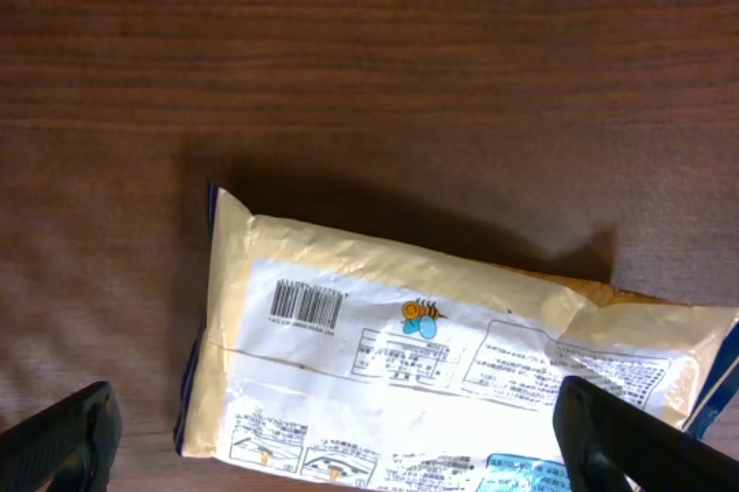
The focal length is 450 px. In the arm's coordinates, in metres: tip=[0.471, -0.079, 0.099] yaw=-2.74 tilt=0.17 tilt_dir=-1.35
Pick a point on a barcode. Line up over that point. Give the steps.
Barcode: at (307, 302)
Where the gripper would land: (333, 282)
Error right in the picture ≈ -0.010 m
Error up in the picture ≈ -0.008 m
Picture right, in the arm's axes = (cos(yaw), sin(yaw)) = (cos(-2.74), sin(-2.74)) = (-0.920, -0.391)
Picture up, in the arm's axes = (-sin(yaw), cos(yaw)) = (0.391, -0.920)
Move = error right × picture right + error up × picture up = -0.010 × (-0.920, -0.391) + (-0.008) × (0.391, -0.920) = (0.006, 0.011) m
New position = tip + move = (0.471, -0.079) + (0.006, 0.011) = (0.477, -0.068) m
Length of the move = √(0.006² + 0.011²) = 0.013 m
Already lined up (within 0.02 m)? 0.013 < 0.02, so yes
